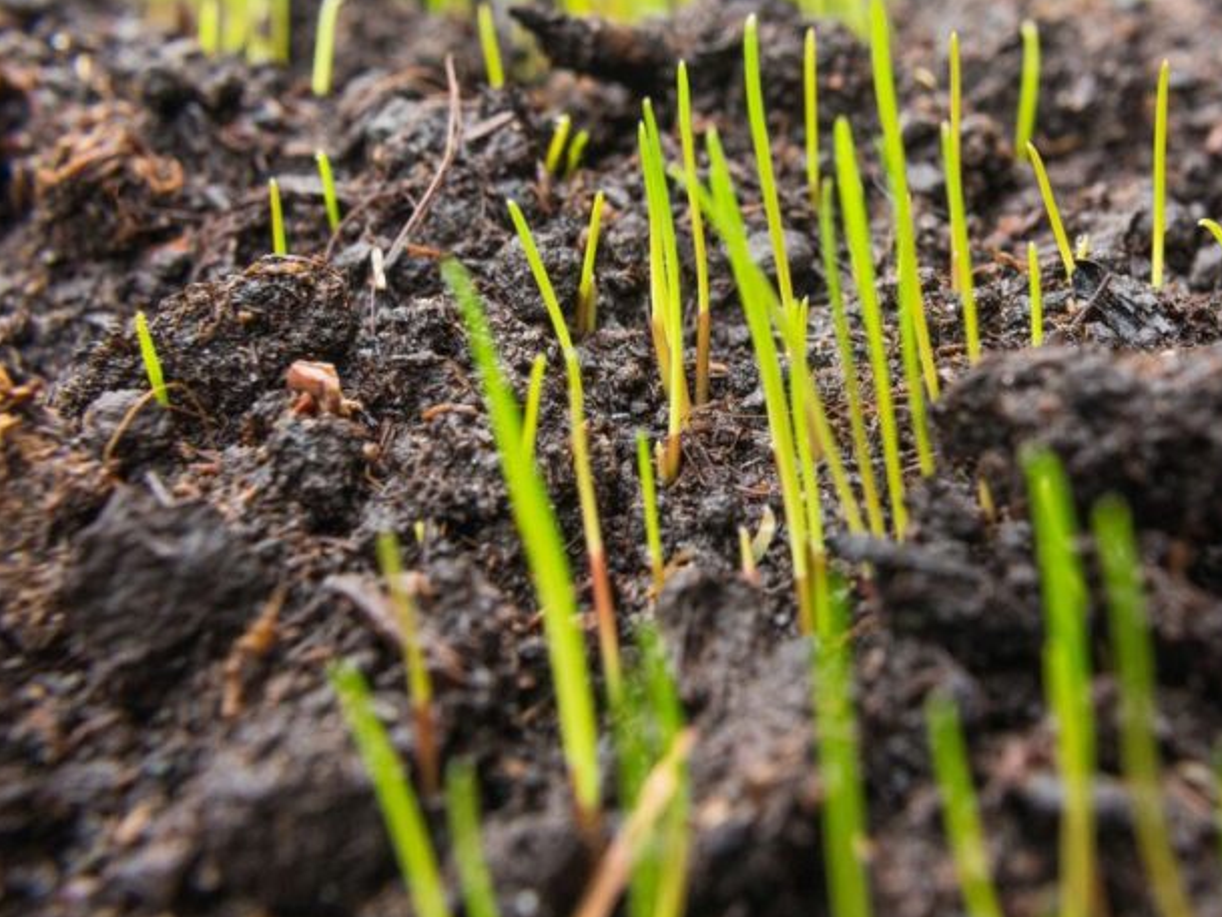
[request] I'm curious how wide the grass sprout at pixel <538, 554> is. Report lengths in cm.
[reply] 0.2 cm
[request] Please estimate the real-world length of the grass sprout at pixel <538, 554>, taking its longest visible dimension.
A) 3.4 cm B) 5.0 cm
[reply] A) 3.4 cm
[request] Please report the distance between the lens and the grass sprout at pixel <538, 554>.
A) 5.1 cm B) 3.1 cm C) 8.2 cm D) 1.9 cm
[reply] C) 8.2 cm
